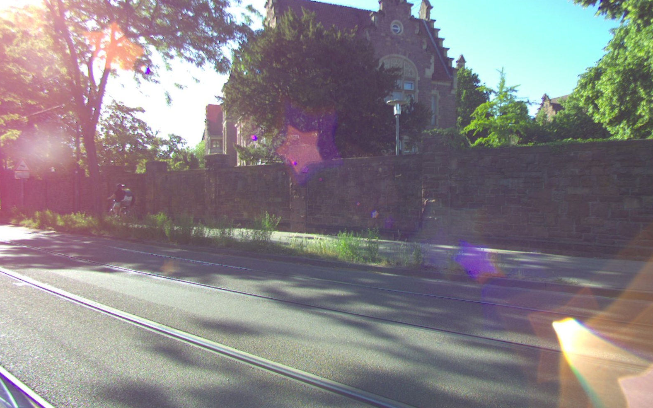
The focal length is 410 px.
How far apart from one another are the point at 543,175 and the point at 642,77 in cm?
854

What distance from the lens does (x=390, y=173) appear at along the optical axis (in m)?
11.3

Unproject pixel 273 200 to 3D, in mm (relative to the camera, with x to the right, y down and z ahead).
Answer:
(-1815, -126, 14271)

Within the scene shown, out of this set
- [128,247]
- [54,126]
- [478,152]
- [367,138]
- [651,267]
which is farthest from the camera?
[54,126]

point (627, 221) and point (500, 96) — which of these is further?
point (500, 96)

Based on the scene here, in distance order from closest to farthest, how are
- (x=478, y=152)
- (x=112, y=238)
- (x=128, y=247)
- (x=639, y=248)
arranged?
(x=639, y=248) → (x=478, y=152) → (x=128, y=247) → (x=112, y=238)

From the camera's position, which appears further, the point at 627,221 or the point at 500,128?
the point at 500,128

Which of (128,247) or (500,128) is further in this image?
(500,128)

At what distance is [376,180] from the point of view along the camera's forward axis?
11585 mm

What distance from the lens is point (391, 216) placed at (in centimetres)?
1130

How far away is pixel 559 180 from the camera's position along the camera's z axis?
8682 mm

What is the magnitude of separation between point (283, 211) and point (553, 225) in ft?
26.9

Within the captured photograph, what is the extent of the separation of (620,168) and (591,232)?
134cm

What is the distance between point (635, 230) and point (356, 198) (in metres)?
6.59

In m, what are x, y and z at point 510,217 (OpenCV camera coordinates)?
(4.20, 0.30, 9.34)

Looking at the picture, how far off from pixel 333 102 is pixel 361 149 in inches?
134

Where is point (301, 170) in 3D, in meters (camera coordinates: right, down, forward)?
(-0.78, -1.05, 13.26)

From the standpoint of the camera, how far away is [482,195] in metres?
9.74

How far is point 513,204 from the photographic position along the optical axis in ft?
30.4

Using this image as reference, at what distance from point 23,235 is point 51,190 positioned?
13.4 meters

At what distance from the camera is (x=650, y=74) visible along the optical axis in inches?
530

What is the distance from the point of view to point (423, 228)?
10680 millimetres

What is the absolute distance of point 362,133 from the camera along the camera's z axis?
18395mm
